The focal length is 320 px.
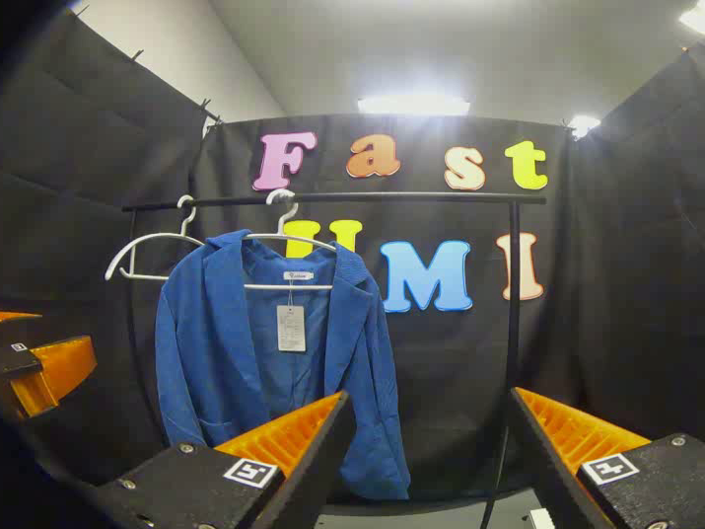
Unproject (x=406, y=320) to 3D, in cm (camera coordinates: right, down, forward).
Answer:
(19.4, 23.5, 113.8)

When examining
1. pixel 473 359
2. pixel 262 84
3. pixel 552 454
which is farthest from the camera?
pixel 262 84

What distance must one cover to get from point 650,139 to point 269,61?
286.4cm

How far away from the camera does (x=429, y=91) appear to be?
2540 millimetres

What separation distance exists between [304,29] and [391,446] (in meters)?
2.839

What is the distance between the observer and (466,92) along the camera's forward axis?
2471 mm

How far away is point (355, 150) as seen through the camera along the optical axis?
1.303m

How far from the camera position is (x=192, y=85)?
72.12 inches

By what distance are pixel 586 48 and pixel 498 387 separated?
2919mm

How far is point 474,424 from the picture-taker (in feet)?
3.281

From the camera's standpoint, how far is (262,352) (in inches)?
21.30

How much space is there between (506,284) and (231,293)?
0.992m

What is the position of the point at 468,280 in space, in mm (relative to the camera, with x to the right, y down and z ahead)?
(432, 72, 1123)

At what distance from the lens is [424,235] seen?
46.94 inches

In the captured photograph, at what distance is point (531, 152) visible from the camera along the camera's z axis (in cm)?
115.2

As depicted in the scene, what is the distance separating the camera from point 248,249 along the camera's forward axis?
1.744 ft

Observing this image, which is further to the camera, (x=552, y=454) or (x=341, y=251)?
(x=341, y=251)

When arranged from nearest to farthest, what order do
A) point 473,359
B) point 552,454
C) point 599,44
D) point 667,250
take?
point 552,454 → point 667,250 → point 473,359 → point 599,44

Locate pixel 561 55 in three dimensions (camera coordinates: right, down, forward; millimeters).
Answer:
(1613, -2037, 1659)

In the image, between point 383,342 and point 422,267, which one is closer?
point 383,342

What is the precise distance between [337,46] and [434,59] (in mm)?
838

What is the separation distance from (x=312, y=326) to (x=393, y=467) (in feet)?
1.372

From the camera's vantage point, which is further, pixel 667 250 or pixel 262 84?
pixel 262 84
